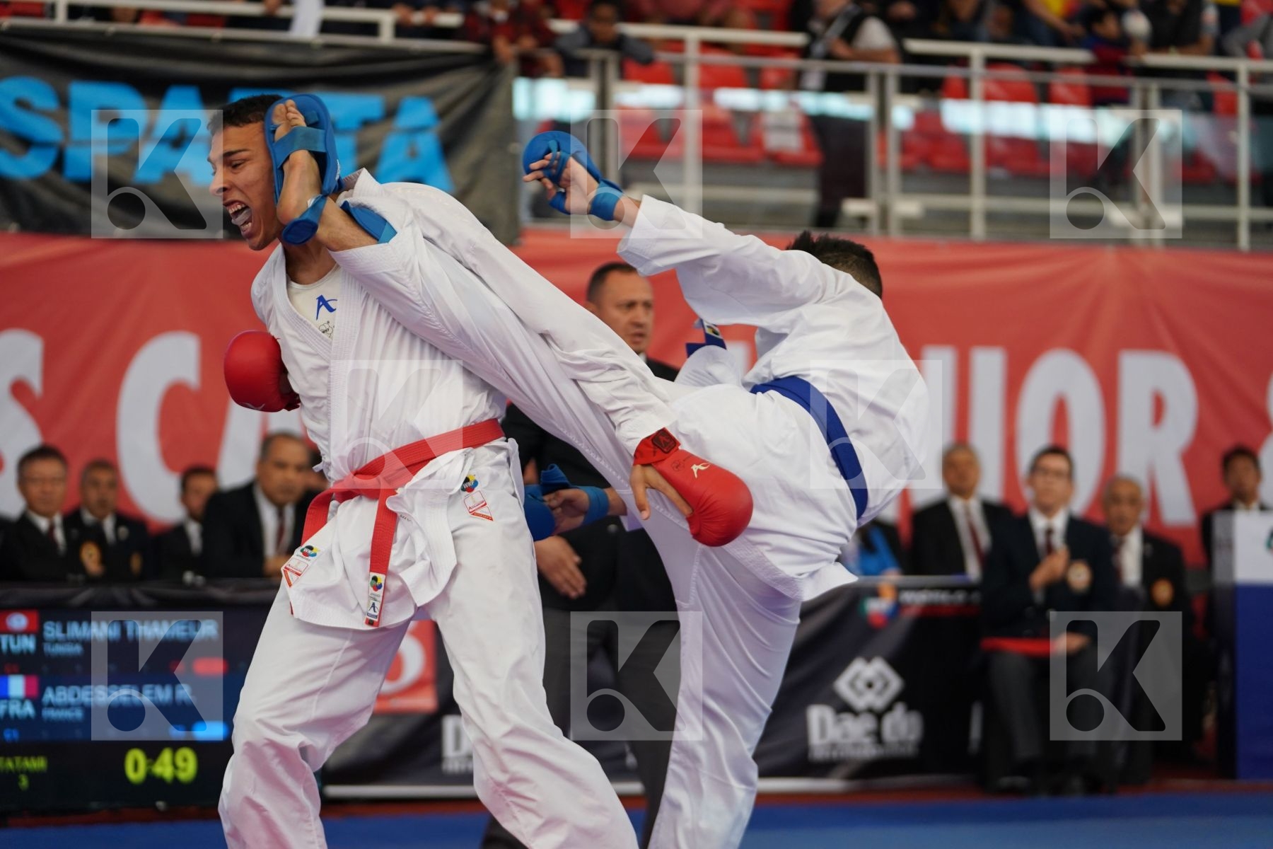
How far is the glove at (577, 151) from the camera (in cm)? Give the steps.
Edges: (542, 132), (617, 221)
Real size ≈ 20.7 cm
Size in pixels = √((617 − 542)² + (221 − 132)²) = 116 px
Focal length ≈ 3950 px
Distance = focal length × real size ÷ size in pixels = 3950 × 20.7 ÷ 116 = 704.9 cm
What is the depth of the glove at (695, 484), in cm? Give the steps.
Edges: (655, 431), (739, 535)
Real size ≈ 22.9 cm
Size in pixels = √((739 − 655)² + (535 − 431)²) = 134 px
Distance = focal length × real size ÷ size in pixels = 3950 × 22.9 ÷ 134 = 675.0 cm
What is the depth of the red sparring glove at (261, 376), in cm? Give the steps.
Edges: (262, 331), (262, 411)
Real size ≈ 14.2 cm
Size in pixels = 411 − 331 = 80 px
Distance = focal length × real size ÷ size in pixels = 3950 × 14.2 ÷ 80 = 701.1 cm
